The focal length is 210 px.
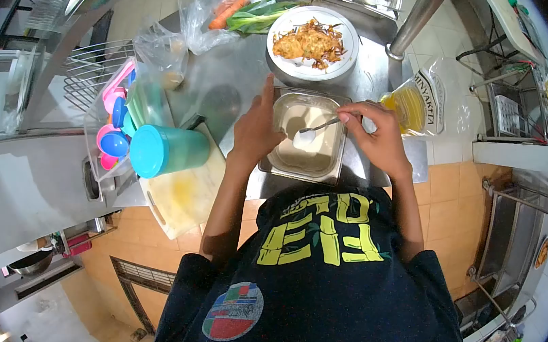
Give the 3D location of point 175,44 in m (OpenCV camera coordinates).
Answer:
(-0.249, -0.332, 0.424)

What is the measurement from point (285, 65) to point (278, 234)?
38.4 cm

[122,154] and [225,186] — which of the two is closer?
[225,186]

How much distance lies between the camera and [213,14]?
45.5 centimetres

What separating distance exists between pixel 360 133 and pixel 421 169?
27.2cm

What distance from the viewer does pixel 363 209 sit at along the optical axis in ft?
1.070

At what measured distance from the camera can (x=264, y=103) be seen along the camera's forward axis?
0.374 meters

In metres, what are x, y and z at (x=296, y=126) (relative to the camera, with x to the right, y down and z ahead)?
(0.051, -0.102, 0.465)

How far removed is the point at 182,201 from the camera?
57.7cm

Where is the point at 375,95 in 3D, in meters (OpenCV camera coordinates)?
(0.245, -0.185, 0.436)

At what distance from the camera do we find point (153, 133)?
35.2 centimetres

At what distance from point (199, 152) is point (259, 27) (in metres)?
0.378

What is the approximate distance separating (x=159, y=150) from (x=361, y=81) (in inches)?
18.55

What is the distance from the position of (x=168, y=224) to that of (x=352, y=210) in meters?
0.563

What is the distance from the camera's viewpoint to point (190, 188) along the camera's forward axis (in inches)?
22.23

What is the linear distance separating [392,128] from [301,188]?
0.942ft

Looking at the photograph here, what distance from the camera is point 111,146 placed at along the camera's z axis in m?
0.486

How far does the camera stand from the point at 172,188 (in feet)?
1.896

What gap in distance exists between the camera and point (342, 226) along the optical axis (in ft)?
0.910
